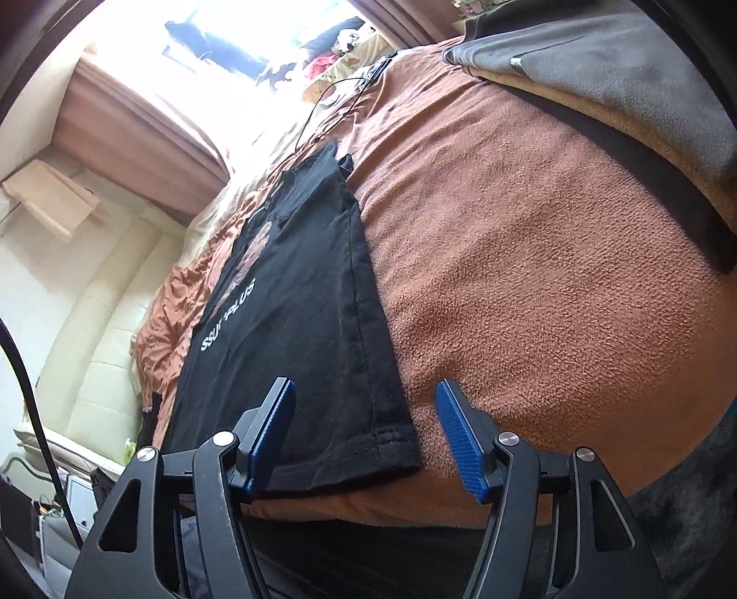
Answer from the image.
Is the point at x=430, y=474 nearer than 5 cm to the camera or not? No.
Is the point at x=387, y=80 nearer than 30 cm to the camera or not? No.
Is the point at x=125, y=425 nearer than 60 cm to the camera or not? No.
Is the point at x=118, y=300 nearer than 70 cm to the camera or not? No.
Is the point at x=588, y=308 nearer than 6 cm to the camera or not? No.
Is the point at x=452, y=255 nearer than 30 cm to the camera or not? Yes.
